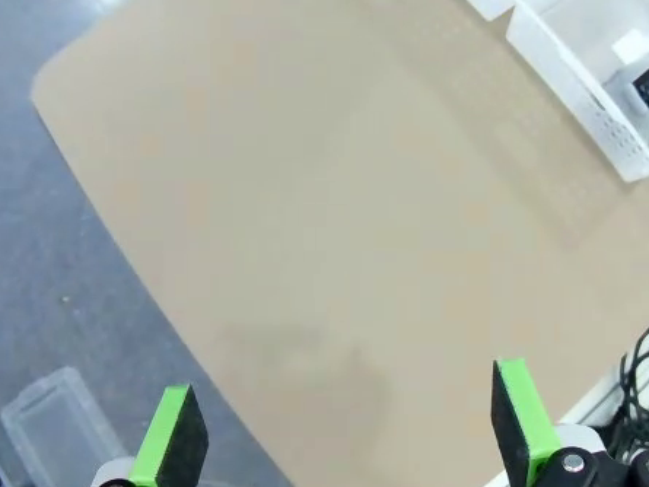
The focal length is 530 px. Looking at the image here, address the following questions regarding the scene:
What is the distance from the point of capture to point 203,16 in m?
0.500

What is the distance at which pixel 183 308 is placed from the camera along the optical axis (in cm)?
45.8

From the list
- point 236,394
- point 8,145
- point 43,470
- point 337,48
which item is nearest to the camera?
point 236,394

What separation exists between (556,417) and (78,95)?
1.853 ft

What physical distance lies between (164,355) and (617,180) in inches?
47.59

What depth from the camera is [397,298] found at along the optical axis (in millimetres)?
458

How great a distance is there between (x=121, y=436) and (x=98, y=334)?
294mm

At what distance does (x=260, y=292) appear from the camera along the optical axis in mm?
460

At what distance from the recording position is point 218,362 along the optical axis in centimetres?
45.1

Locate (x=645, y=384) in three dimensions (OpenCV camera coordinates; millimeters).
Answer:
(407, 179, 570)

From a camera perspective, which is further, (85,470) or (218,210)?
(85,470)

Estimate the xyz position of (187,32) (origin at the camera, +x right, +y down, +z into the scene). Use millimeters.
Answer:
(-139, -215, 498)

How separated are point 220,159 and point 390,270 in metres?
0.184

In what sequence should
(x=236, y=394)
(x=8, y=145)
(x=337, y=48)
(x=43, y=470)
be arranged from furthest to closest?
1. (x=8, y=145)
2. (x=43, y=470)
3. (x=337, y=48)
4. (x=236, y=394)

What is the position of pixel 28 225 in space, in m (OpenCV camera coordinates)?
(-0.887, -0.053, 1.419)

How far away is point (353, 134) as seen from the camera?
480 mm

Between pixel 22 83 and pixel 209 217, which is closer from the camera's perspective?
pixel 209 217

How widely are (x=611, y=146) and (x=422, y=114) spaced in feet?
0.617

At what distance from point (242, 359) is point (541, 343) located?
0.883 ft

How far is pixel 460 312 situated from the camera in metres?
0.455

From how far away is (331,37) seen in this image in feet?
1.623

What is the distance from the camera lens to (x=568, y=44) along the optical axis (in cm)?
49.0

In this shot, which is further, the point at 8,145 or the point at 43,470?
the point at 8,145
